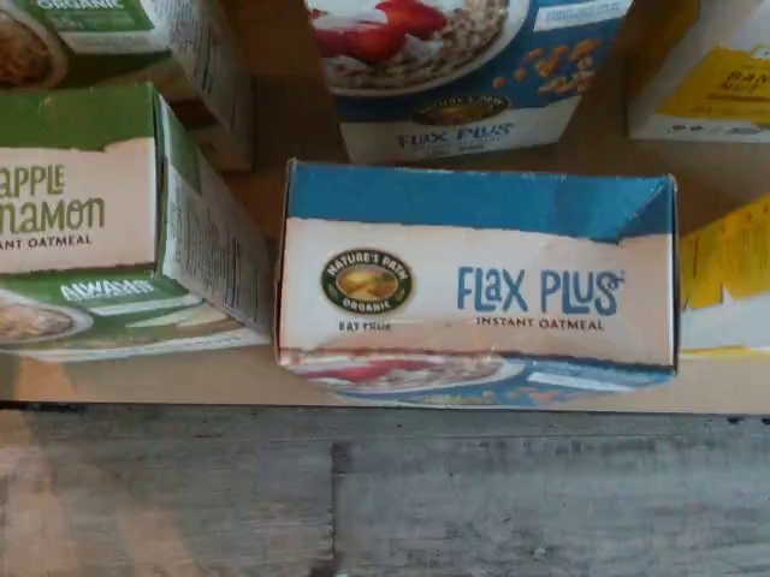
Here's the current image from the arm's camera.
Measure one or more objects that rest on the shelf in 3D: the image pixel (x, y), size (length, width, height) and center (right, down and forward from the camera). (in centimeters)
- blue oatmeal box: [400, 285], [12.3, 7.5, 20.4], [3.2, 1.4, 32.7] cm

